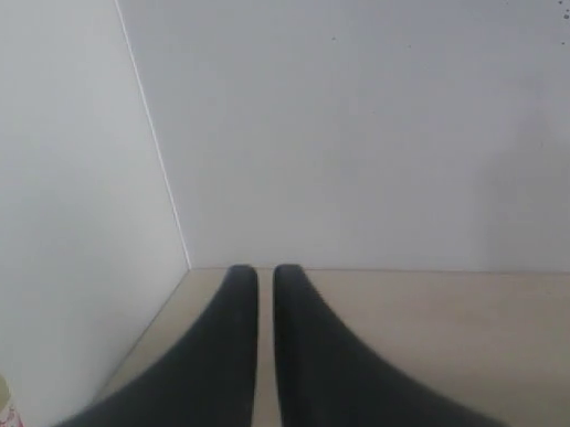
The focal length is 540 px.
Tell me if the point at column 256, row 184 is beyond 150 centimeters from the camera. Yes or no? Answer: no
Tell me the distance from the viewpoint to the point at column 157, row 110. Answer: 72.1 centimeters, roughly.
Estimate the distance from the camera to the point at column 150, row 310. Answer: 72.8 centimeters or so.
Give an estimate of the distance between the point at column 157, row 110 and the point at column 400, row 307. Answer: I get 40.7 centimeters.
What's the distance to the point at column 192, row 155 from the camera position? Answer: The depth is 74.2 centimeters.
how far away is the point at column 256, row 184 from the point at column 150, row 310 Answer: Around 21.9 centimeters, point to point.
